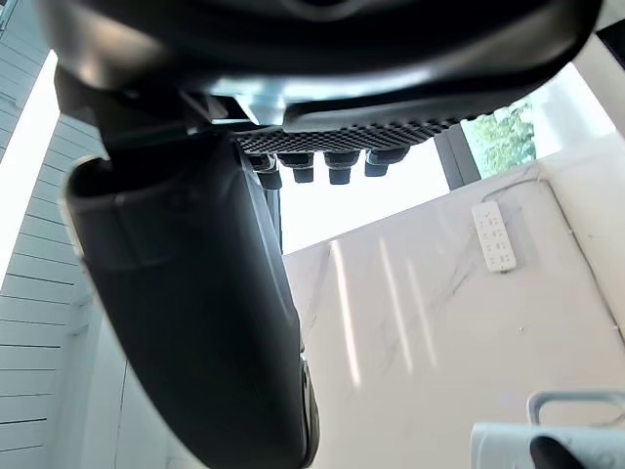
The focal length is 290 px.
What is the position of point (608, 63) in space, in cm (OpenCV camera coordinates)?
(38.9, -23.2, 38.1)

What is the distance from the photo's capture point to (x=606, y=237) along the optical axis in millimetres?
530

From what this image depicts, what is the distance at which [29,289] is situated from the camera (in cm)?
135.9

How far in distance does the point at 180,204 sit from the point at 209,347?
26 millimetres

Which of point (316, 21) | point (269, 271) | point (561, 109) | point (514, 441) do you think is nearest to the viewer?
point (316, 21)

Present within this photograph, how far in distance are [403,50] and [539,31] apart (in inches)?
0.87

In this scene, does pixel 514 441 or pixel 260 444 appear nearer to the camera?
pixel 260 444

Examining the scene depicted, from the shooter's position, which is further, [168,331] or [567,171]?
[567,171]

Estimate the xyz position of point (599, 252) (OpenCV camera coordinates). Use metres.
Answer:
(0.587, 0.032, 0.609)

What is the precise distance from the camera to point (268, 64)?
49 millimetres

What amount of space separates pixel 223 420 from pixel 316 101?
0.220 ft

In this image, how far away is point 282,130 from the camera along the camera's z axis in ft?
0.258

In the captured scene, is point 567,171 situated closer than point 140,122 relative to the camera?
No

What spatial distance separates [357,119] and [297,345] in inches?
2.33

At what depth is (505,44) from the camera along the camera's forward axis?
0.158 feet

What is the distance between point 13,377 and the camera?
3.959 feet

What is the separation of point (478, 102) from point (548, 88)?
0.711 meters

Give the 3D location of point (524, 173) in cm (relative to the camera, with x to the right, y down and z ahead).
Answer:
(63.7, -19.8, 90.7)

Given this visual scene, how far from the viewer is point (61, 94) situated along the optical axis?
0.161ft

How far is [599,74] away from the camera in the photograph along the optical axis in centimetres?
38.8

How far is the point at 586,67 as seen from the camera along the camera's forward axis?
40.2cm

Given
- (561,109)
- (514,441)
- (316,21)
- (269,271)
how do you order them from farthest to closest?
(561,109) → (514,441) → (269,271) → (316,21)
